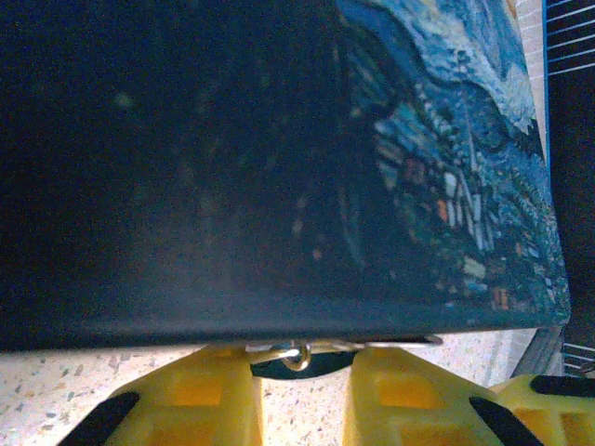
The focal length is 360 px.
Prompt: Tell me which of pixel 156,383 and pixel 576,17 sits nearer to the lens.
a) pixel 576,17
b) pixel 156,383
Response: b

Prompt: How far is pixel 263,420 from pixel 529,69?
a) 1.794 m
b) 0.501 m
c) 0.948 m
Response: b

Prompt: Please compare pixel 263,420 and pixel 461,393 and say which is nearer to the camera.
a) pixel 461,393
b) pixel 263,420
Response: a

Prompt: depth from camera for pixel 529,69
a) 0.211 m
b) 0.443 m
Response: b

